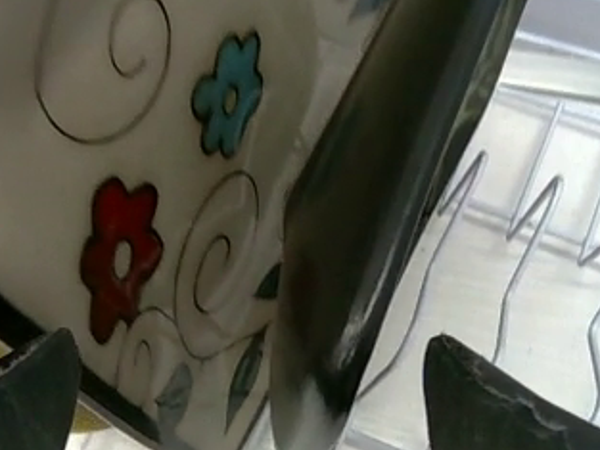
Does pixel (188, 112) appear closer to the camera than pixel (447, 221) in this picture?
Yes.

If you measured from the camera, would pixel (493, 318) or pixel (323, 89) be closer?
Pixel (323, 89).

Measure pixel (323, 89) to pixel (493, 318), straight line. Round it.
Around 12 centimeters.

Estimate the true distance between pixel (420, 410) and pixel (447, 221). Round it.
Around 8 centimeters.

Depth reading at pixel (420, 410)? Round it.
Around 30 centimeters.

Of pixel (138, 89) and pixel (202, 270), which is a longer way from the camera?
Pixel (202, 270).

What is the distance between pixel (202, 270) and pixel (138, 89), measured point to point? Round it.
Around 6 centimeters.

